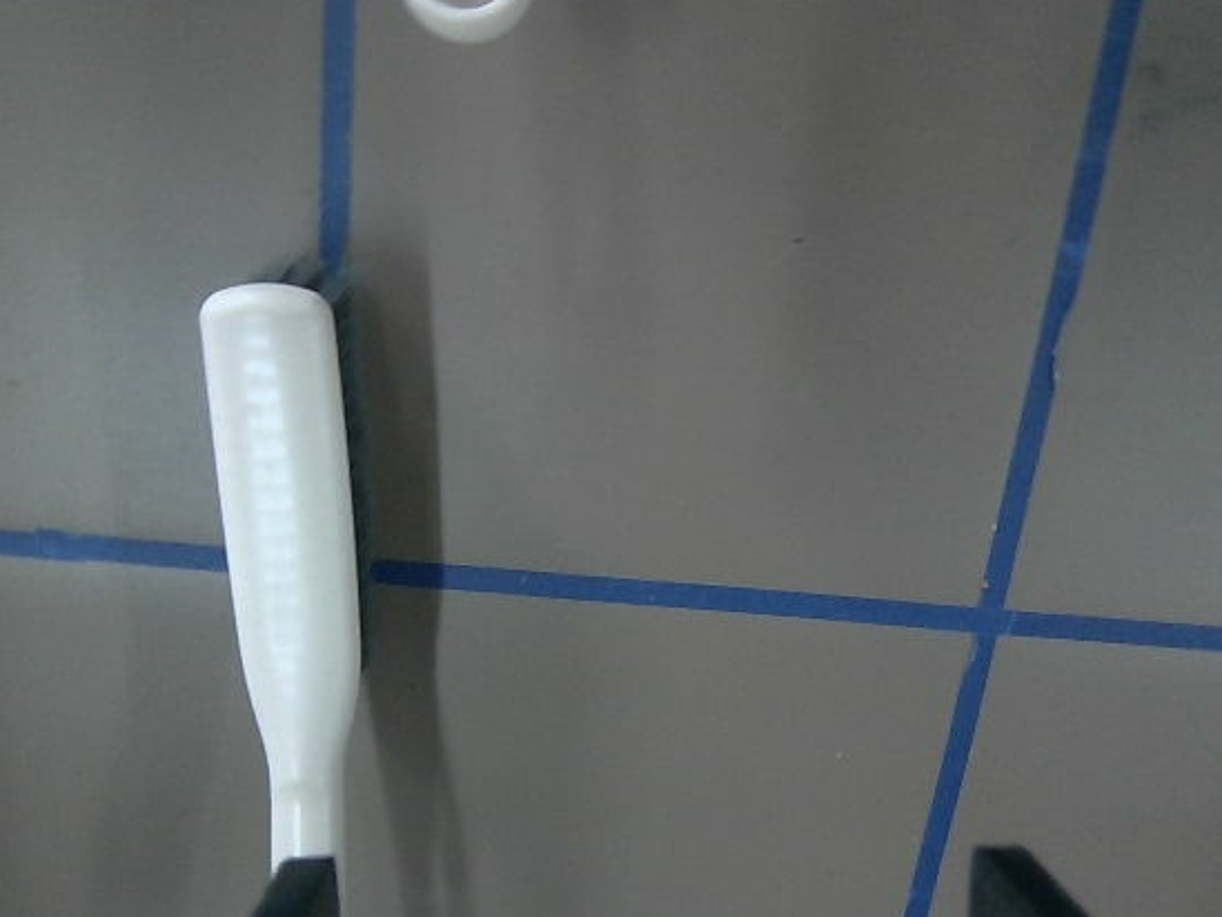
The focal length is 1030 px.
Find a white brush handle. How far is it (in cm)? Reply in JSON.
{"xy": [268, 334], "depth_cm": 29.2}
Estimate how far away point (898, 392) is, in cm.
35.6
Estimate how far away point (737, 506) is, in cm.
36.7
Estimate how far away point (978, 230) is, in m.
0.341
